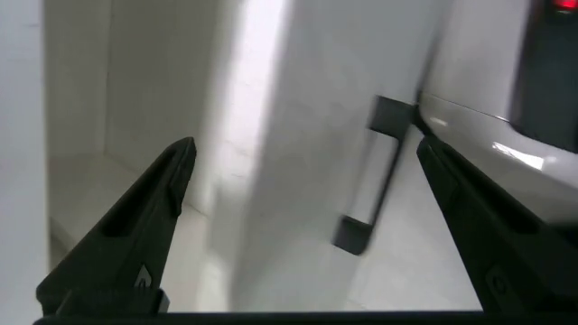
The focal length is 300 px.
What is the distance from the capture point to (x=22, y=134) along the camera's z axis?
6.71 inches
